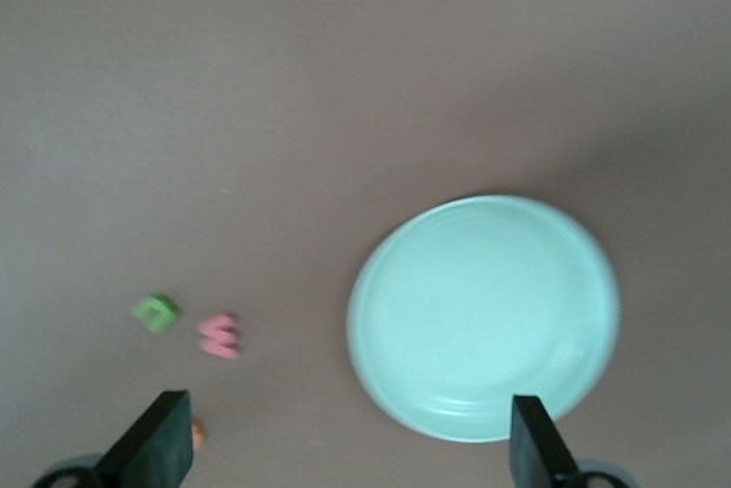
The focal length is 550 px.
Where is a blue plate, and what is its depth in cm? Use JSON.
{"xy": [487, 301], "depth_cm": 42.4}
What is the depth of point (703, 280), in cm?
43.0
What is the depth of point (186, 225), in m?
0.408
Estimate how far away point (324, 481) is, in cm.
45.9
